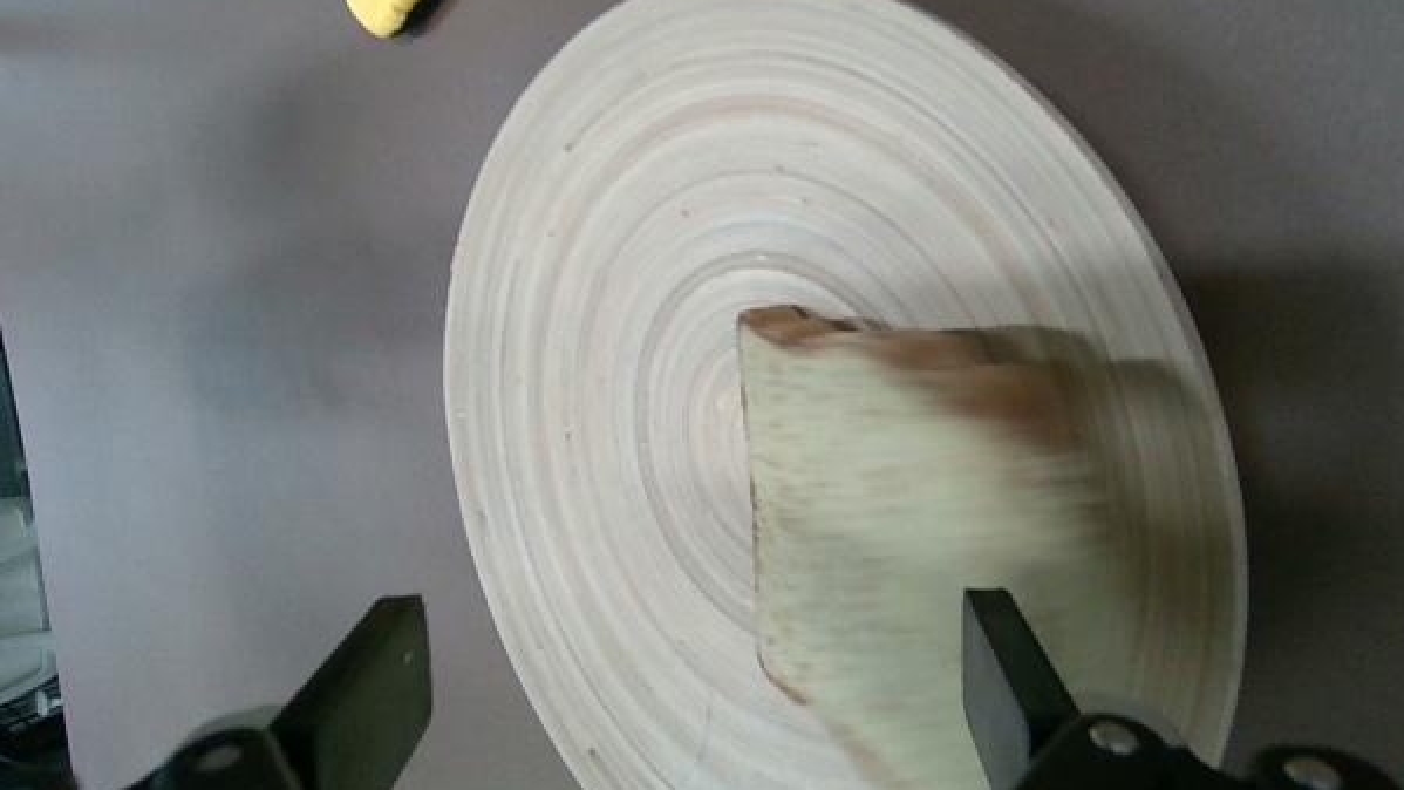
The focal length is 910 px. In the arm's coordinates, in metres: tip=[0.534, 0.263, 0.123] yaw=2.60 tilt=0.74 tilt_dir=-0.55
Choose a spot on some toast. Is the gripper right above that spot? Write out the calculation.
Toast: pixel (912, 509)
Spot straight below the gripper: (942, 483)
Error right in the image ≈ -0.008 m
Error up in the image ≈ -0.008 m
Image right, in the arm's axes = (cos(yaw), sin(yaw)) = (cos(2.60), sin(2.60)) = (-0.857, 0.516)
Image up, in the arm's axes = (-sin(yaw), cos(yaw)) = (-0.516, -0.857)
Move = error right · image right + error up · image up = -0.008 · (-0.857, 0.516) + (-0.008) · (-0.516, -0.857) = (0.011, 0.003) m
Goal = tip + move = (0.534, 0.263) + (0.011, 0.003) = (0.545, 0.266) m
Length of the move = √(0.011² + 0.003²) = 0.011 m
Lined up (within 0.02 m)? 0.011 < 0.02, so yes
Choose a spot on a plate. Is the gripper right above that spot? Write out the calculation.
Plate: pixel (610, 322)
Spot straight below the gripper: (942, 483)
Error right in the image ≈ -0.154 m
Error up in the image ≈ 0.024 m
Image right, in the arm's axes = (cos(yaw), sin(yaw)) = (cos(2.60), sin(2.60)) = (-0.857, 0.516)
Image up, in the arm's axes = (-sin(yaw), cos(yaw)) = (-0.516, -0.857)
Move = error right · image right + error up · image up = -0.154 · (-0.857, 0.516) + 0.024 · (-0.516, -0.857) = (0.120, -0.100) m
Goal = tip + move = (0.534, 0.263) + (0.120, -0.100) = (0.654, 0.163) m
Length of the move = √(0.120² + (-0.100)²) = 0.156 m
Lined up (within 0.02 m)? 0.156 ≥ 0.02, so no
